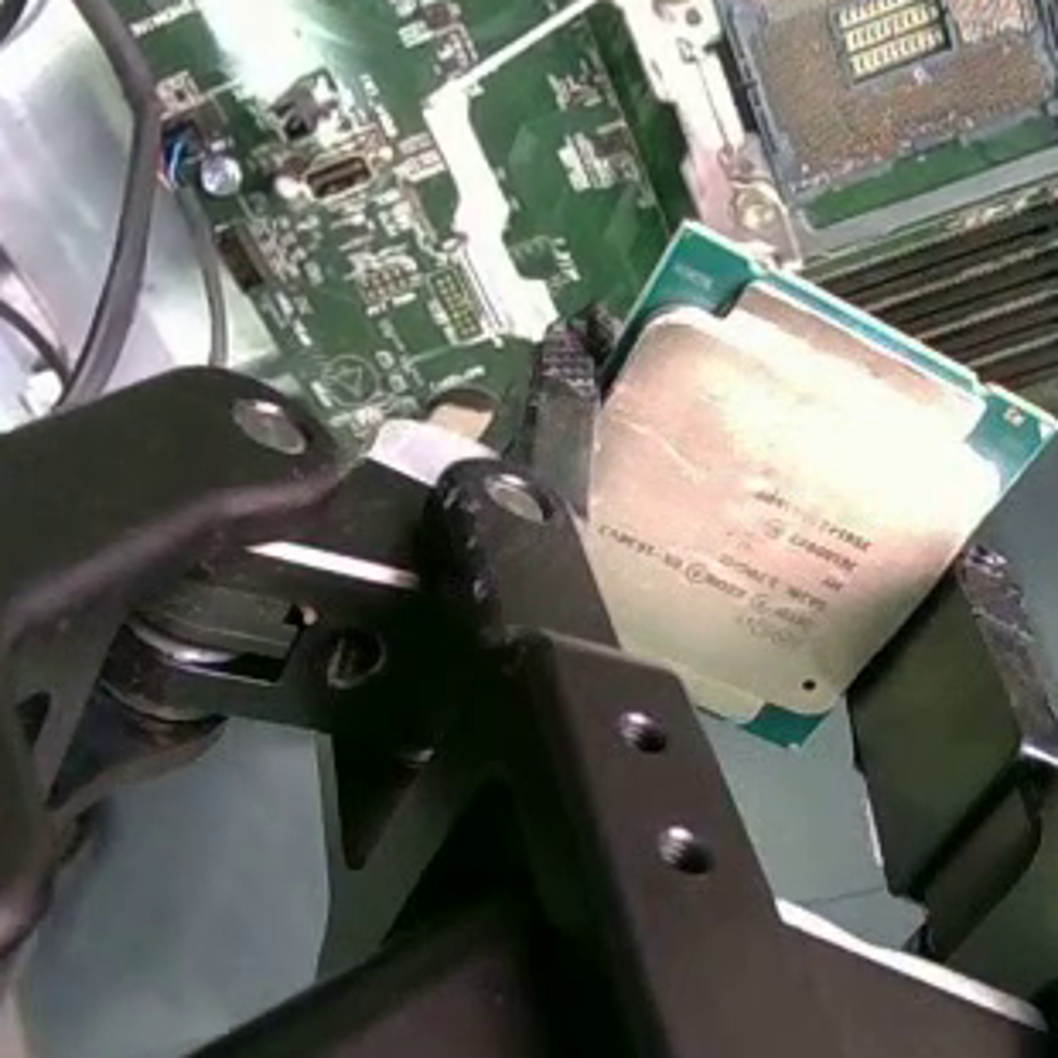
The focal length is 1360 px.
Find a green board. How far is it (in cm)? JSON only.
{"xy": [602, 206], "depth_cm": 27.6}
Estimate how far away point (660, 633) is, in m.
0.15
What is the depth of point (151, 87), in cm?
25.2
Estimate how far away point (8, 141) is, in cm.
28.5
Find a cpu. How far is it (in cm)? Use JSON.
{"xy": [807, 517], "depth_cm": 14.5}
